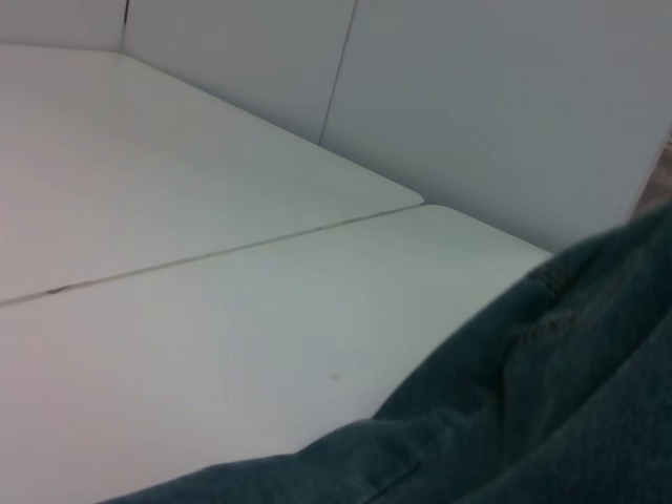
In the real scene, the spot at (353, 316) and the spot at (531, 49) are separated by 39.5 centimeters, point to point.
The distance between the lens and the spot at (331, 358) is 38.0 centimeters.
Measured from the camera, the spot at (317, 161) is 76.1 centimeters away.
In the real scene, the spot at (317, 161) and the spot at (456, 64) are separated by 19.0 centimeters, point to point.
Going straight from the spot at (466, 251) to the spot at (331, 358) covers 27.2 centimeters.
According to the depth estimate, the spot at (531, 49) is 66.7 centimeters from the camera.
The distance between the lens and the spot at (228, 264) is 45.6 centimeters.
